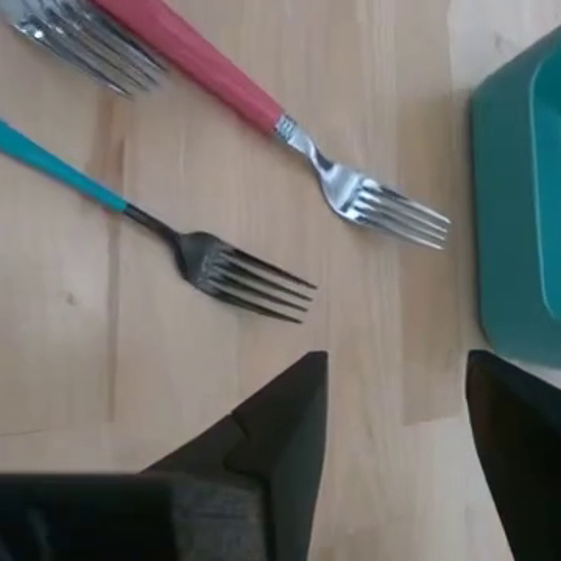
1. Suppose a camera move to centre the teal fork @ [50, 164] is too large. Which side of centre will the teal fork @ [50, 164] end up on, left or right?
right
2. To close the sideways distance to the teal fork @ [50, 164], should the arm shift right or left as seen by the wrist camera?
left
